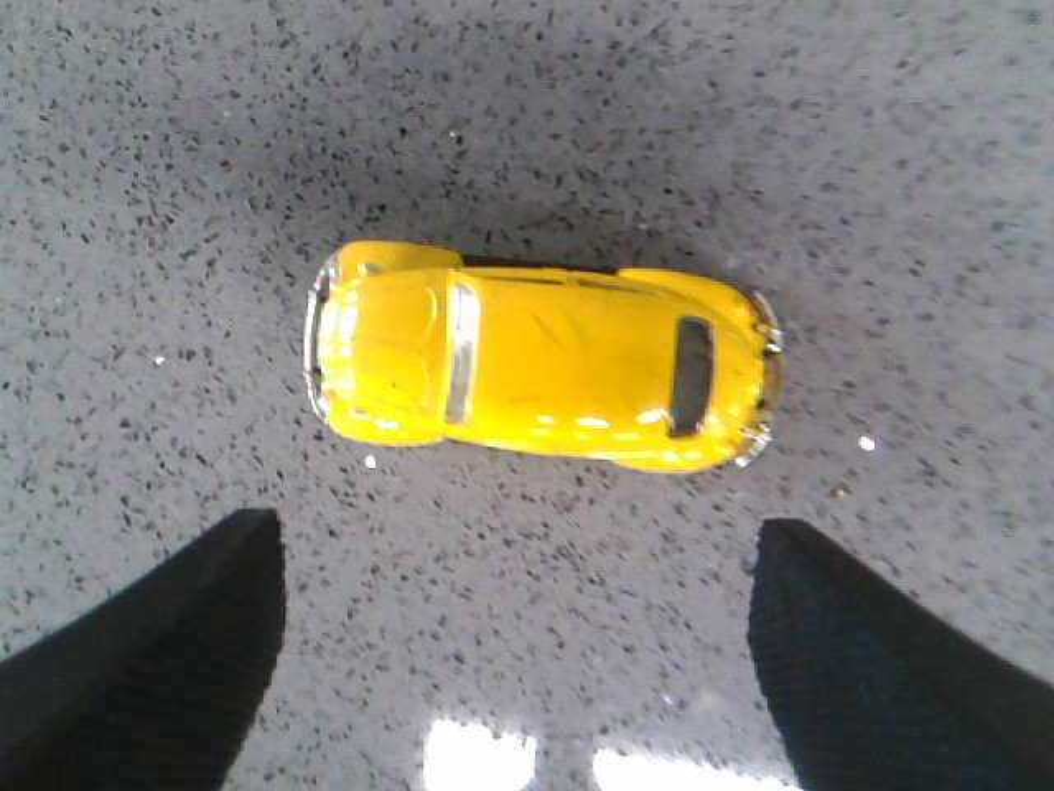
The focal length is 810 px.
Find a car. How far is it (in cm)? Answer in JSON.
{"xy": [634, 366], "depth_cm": 17.1}
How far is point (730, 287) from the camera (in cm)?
19.3
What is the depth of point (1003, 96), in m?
0.199
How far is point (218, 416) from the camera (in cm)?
21.2
